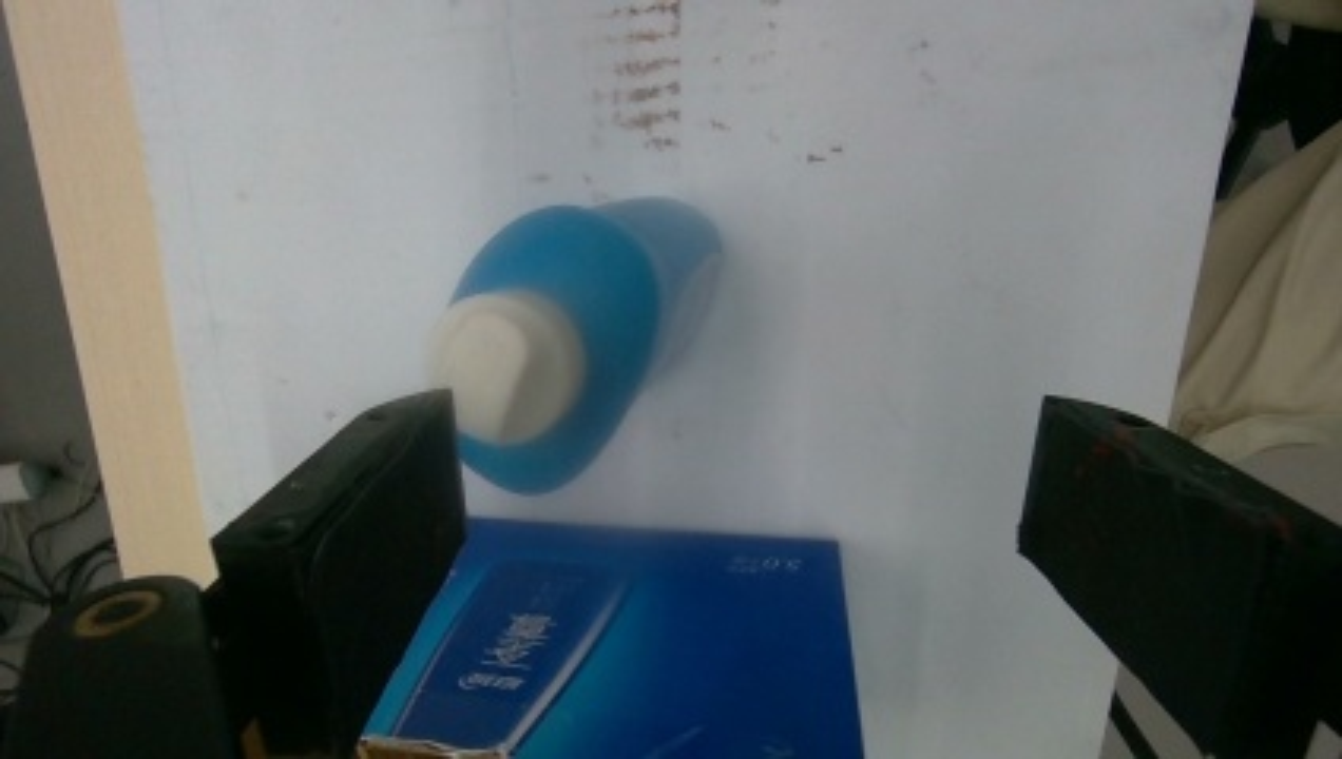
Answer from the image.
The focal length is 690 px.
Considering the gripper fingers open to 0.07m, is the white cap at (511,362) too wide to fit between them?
No.
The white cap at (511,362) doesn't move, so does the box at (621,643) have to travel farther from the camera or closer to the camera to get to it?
Closer.
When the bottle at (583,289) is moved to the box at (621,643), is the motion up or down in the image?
Down.
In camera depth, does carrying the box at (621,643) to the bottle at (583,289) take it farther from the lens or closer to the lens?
Closer.
